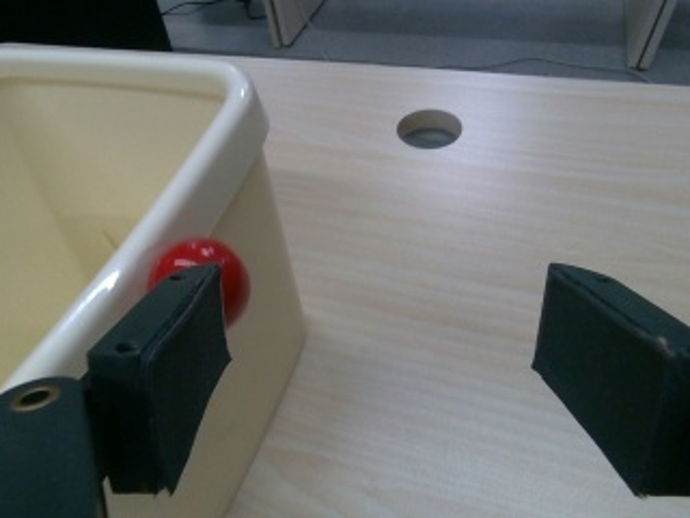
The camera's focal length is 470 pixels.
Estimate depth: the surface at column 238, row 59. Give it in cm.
46.4 cm from the camera.
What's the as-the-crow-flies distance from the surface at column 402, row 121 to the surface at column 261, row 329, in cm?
I'd say 23.7 cm.
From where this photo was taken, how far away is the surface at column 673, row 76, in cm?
The surface at column 673, row 76 sits about 142.1 cm away.
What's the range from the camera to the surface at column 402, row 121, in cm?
37.9 cm, roughly.
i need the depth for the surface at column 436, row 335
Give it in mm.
Maybe 258 mm.
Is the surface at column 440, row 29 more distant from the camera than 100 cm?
Yes
